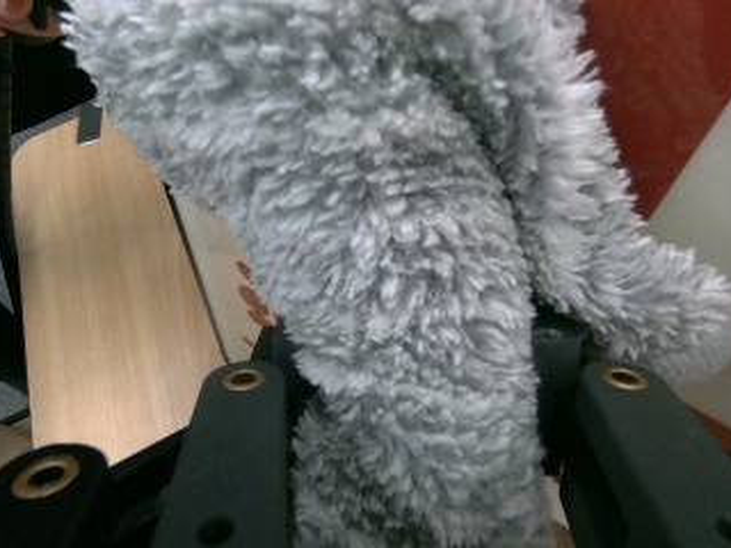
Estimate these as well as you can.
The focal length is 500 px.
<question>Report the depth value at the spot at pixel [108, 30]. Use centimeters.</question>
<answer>about 6.5 centimeters</answer>
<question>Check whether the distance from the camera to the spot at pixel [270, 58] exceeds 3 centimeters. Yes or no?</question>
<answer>yes</answer>
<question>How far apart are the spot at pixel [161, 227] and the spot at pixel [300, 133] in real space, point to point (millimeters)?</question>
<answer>about 335 millimeters</answer>
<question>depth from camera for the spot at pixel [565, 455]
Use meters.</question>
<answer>about 0.078 meters</answer>
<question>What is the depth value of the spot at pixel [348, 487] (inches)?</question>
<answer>about 2.8 inches</answer>
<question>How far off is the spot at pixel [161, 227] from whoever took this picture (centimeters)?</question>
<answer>about 36.7 centimeters</answer>
